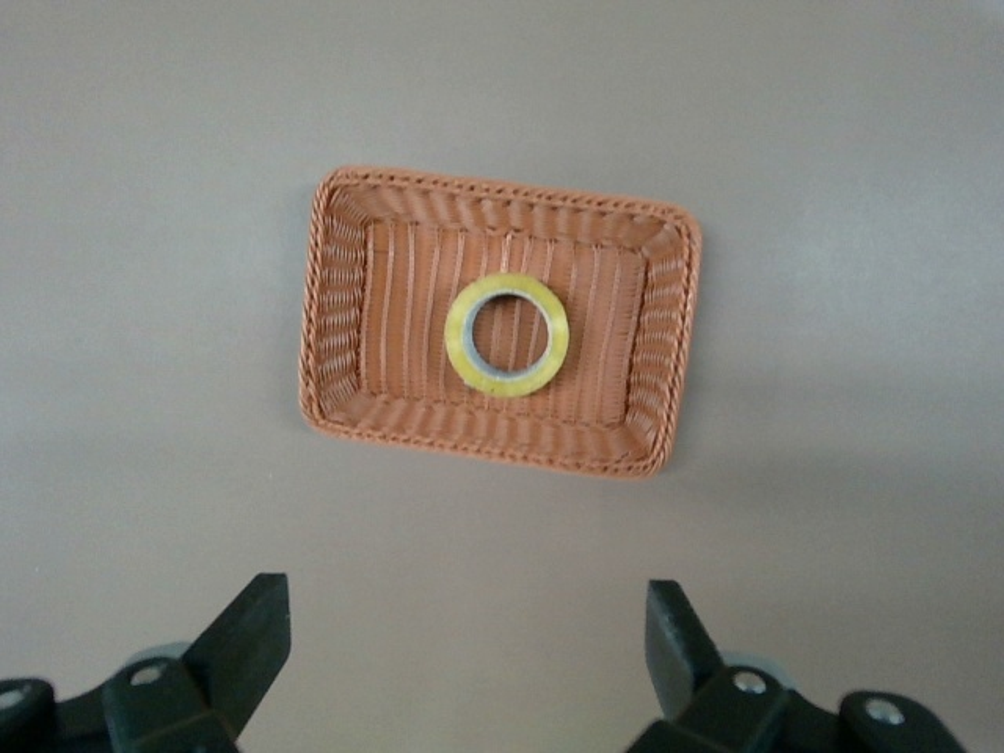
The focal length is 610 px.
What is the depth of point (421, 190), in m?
0.54
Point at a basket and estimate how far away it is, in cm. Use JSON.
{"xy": [338, 314], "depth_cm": 58.2}
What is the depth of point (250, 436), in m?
0.63
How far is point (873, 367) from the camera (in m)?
0.58
